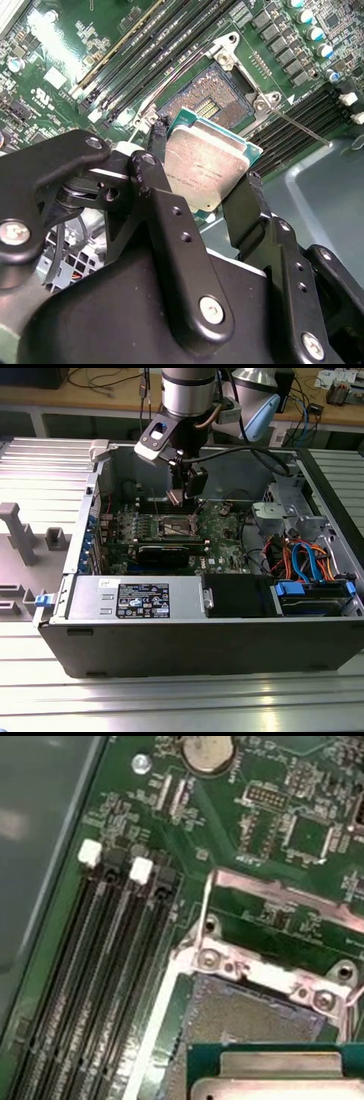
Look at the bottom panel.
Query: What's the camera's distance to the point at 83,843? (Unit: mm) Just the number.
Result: 262
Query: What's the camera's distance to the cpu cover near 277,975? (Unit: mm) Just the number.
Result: 247
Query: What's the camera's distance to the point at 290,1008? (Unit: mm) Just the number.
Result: 250
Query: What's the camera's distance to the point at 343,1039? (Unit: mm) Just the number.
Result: 247
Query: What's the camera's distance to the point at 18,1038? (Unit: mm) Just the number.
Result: 266
